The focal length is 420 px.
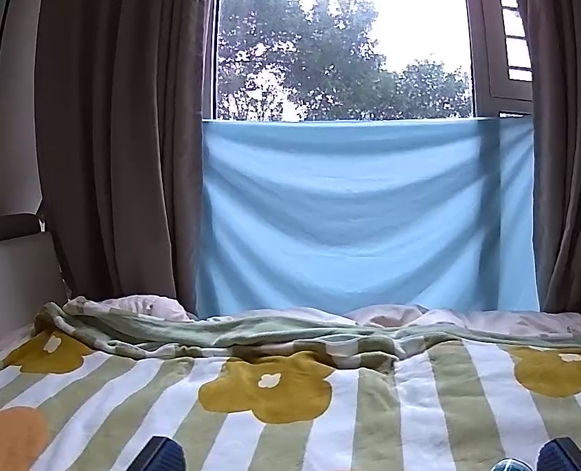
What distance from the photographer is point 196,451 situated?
552mm

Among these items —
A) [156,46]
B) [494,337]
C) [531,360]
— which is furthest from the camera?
[156,46]

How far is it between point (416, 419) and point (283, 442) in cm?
20.6

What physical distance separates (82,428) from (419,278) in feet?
3.406

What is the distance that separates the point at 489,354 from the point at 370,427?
28.4cm

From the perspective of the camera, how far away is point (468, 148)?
122.8 centimetres

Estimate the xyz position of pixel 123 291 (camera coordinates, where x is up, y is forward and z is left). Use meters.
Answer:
(-0.150, 1.221, 0.516)

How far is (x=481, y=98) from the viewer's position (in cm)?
121.4

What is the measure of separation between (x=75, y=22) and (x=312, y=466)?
4.936 ft

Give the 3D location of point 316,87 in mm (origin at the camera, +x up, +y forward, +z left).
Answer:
(494, 1341, -72)

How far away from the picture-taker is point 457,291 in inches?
49.53

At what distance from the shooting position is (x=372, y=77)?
1310mm

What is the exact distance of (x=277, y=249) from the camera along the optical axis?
4.443 feet

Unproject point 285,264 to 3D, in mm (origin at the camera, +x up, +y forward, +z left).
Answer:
(-92, 1352, 16)

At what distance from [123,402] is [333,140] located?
96.1 centimetres

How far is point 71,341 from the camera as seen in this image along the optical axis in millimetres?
886

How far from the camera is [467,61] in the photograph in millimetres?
1248

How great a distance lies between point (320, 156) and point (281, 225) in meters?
0.249

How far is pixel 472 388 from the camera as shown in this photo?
60.9cm

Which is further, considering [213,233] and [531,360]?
[213,233]

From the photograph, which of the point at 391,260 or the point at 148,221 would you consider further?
the point at 391,260

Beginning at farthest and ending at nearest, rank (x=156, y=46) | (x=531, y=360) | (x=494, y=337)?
(x=156, y=46) → (x=494, y=337) → (x=531, y=360)

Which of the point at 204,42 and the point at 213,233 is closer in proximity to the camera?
the point at 204,42
